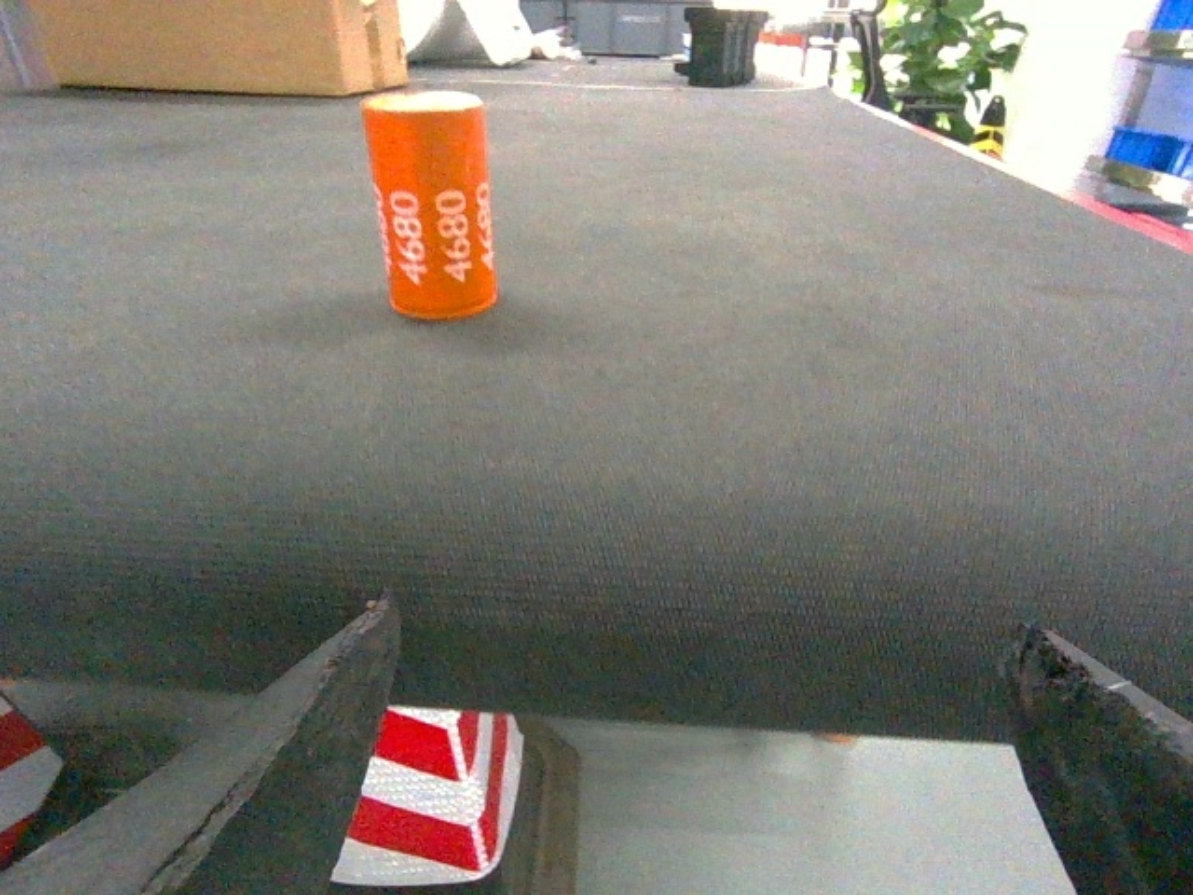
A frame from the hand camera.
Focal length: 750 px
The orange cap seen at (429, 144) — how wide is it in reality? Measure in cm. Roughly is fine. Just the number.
4
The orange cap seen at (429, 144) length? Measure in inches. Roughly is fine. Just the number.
3
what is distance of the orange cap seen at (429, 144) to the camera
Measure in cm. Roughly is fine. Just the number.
28
